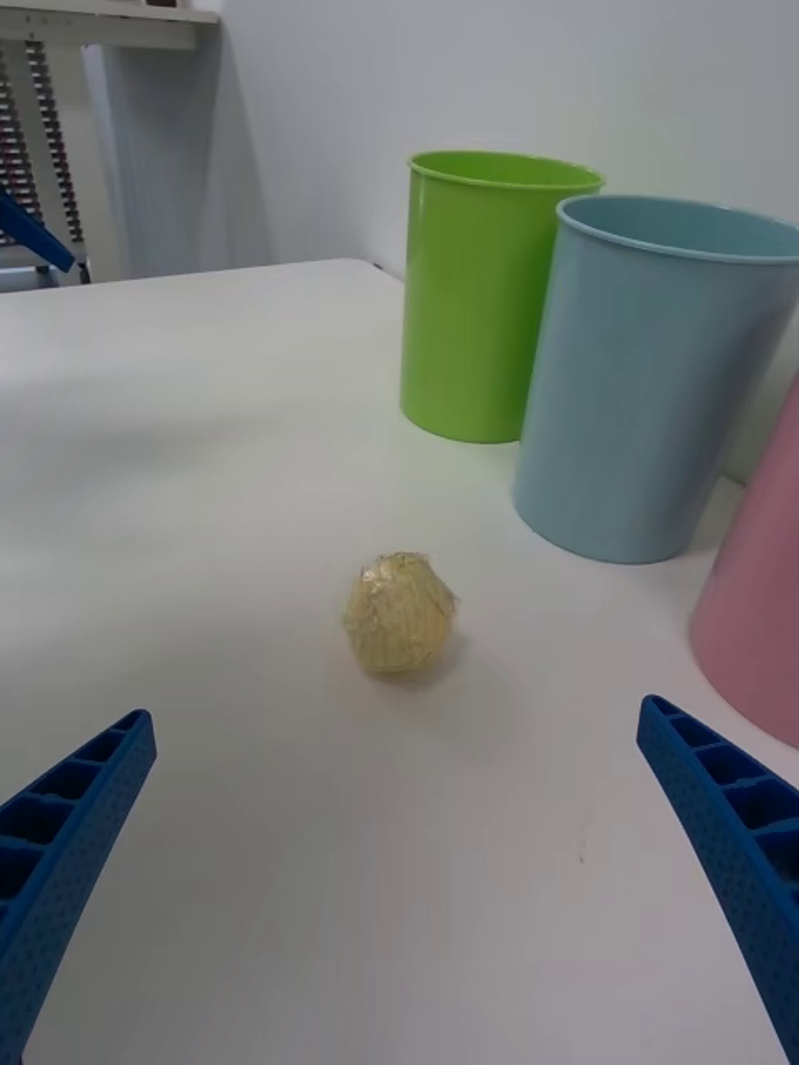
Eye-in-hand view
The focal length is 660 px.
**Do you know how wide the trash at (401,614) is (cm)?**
6.3 cm

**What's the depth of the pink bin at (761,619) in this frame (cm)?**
34.8 cm

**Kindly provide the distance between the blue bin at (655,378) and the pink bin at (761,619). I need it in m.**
0.149 m

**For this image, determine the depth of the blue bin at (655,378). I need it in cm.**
38.4 cm

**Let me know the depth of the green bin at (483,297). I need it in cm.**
52.7 cm

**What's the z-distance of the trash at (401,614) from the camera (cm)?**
34.6 cm

